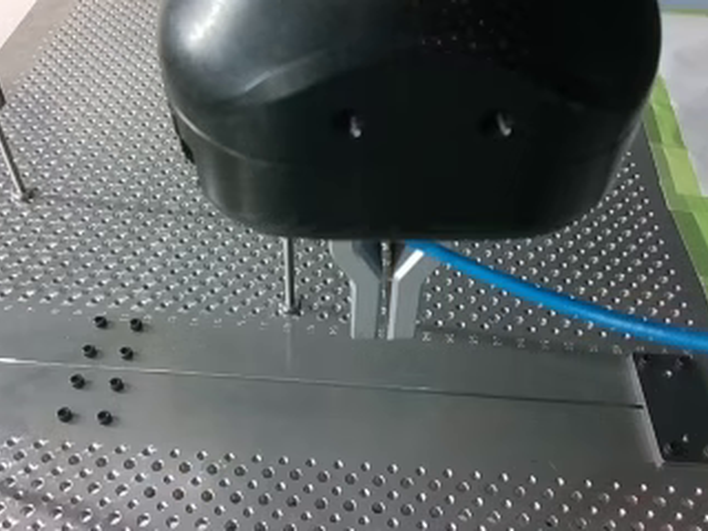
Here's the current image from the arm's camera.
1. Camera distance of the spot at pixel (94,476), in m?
0.47 m
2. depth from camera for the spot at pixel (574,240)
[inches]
26 in
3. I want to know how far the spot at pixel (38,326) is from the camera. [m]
0.56 m
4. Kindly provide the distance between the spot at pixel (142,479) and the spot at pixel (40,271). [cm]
24 cm
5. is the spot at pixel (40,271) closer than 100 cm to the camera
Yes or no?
yes
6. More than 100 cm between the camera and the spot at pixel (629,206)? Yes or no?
no
